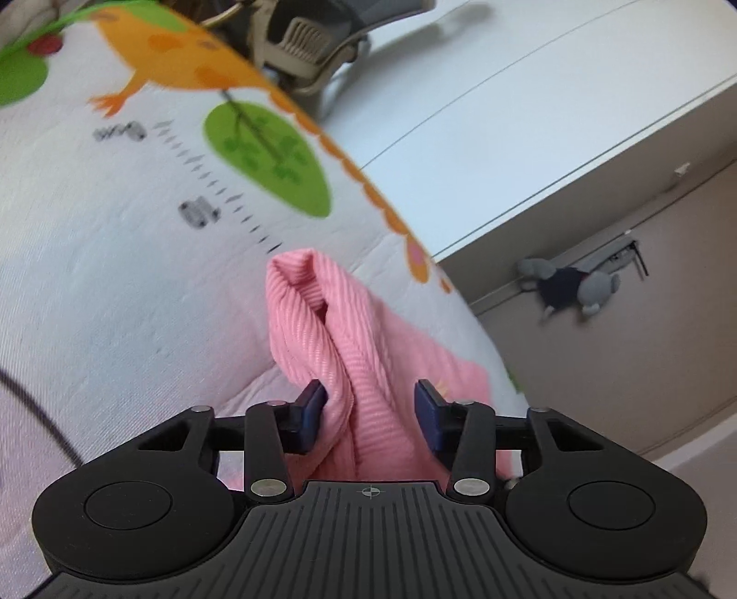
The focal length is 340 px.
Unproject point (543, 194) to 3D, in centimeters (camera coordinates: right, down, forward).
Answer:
(39.9, -24.9, 68.9)

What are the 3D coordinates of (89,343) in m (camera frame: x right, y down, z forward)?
(-0.124, 0.018, 0.114)

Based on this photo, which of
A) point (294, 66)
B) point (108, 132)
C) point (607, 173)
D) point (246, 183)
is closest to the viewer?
point (108, 132)

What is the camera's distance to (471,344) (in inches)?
17.77

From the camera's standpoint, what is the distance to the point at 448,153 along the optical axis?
32.98 inches

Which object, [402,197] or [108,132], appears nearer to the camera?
[108,132]

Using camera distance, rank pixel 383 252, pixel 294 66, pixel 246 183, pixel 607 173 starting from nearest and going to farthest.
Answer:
pixel 246 183 → pixel 383 252 → pixel 607 173 → pixel 294 66

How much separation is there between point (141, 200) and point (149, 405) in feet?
0.412

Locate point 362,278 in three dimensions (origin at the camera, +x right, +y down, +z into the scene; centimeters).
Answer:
(-0.7, -2.4, 33.3)

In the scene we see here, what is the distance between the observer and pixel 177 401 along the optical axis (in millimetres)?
140

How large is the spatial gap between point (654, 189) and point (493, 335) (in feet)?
2.723

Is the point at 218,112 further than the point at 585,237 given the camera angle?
No

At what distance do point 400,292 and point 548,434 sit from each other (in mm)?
302

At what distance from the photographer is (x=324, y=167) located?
0.368 metres

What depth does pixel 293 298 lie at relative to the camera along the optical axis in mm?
160

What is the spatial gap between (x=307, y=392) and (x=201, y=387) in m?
0.068

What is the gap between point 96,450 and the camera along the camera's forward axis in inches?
3.81

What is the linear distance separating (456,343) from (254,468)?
377mm

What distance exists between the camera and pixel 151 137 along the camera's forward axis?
0.665 feet

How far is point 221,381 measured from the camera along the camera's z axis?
16.5 centimetres

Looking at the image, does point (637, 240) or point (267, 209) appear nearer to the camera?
point (267, 209)

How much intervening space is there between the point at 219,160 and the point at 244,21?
711 millimetres

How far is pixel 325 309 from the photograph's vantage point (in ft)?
0.552
